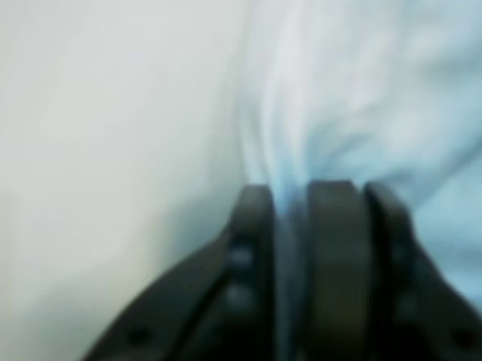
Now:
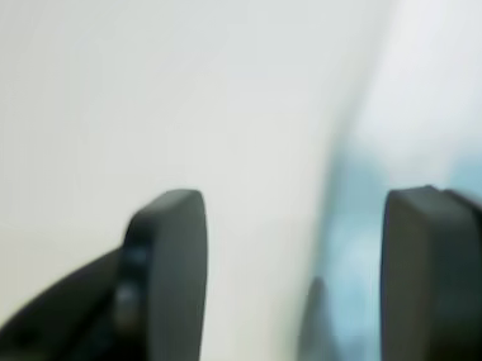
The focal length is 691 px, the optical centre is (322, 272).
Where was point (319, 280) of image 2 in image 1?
out of view
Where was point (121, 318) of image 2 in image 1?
on the gripper
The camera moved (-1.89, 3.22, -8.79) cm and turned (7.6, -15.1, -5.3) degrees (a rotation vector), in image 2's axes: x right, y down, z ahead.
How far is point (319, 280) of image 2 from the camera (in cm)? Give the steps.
In image 1: out of view, so can't triangulate
Estimated depth ≈ 18.2 cm
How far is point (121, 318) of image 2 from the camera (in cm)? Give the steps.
In image 1: it moves with the camera, so can't triangulate
Estimated depth ≈ 8.8 cm
